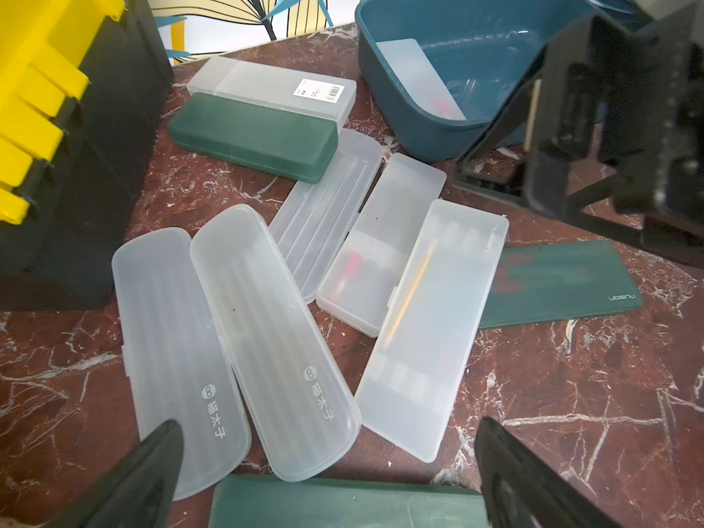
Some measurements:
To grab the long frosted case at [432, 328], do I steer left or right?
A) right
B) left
A
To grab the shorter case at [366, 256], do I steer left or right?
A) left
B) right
B
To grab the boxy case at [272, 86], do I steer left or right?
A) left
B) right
A
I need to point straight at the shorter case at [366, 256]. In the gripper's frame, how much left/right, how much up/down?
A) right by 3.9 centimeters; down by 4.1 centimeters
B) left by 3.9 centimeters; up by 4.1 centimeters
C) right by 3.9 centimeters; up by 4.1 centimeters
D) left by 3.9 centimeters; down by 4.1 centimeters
A
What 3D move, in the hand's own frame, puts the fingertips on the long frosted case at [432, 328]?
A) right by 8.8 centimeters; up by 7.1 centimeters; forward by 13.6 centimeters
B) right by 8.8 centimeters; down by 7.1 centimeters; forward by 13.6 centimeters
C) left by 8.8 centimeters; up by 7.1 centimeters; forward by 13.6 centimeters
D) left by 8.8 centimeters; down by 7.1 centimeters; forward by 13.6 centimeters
B
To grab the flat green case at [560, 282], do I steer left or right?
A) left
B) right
B
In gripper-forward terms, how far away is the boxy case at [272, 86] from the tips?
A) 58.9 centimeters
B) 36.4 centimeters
B
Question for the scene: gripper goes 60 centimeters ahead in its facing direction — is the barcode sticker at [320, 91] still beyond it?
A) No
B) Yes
A
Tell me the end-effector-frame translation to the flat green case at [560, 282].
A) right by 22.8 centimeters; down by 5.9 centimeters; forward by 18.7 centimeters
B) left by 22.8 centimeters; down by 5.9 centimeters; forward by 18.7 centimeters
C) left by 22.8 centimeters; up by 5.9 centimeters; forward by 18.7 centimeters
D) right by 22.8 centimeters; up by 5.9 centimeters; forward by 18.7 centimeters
A
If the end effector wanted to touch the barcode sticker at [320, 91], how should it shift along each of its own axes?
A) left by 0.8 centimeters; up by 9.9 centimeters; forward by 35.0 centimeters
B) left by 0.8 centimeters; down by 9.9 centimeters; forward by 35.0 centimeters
A
